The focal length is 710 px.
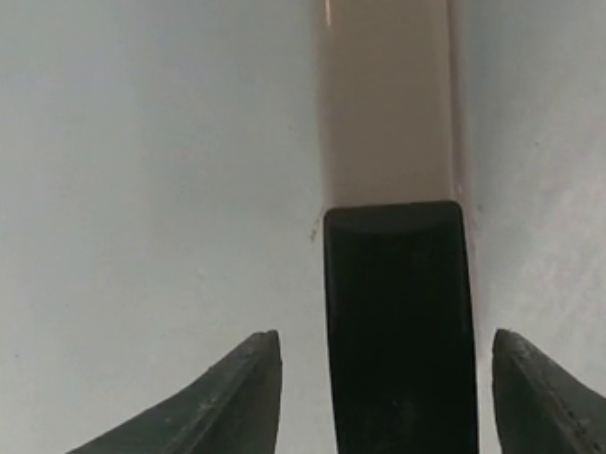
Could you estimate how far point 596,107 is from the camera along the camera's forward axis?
0.535 feet

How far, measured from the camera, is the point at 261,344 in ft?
0.437

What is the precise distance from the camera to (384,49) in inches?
4.91

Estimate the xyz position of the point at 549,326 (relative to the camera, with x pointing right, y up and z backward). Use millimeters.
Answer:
(65, -26, -180)

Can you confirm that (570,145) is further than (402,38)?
Yes

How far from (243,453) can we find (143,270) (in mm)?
93

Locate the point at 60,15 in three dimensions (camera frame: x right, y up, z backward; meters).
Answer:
(-0.057, 0.050, -0.178)

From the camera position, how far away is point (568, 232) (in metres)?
0.172

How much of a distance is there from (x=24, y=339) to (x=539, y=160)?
14.7 cm

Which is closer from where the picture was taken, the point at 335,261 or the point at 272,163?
the point at 335,261

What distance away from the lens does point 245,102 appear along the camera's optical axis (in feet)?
0.579

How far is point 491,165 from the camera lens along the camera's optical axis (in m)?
0.171

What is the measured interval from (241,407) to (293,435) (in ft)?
0.324

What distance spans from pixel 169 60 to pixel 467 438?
0.368ft

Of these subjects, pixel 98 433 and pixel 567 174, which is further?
pixel 98 433

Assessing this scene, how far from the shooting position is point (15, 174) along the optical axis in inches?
7.52

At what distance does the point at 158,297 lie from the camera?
0.195 meters
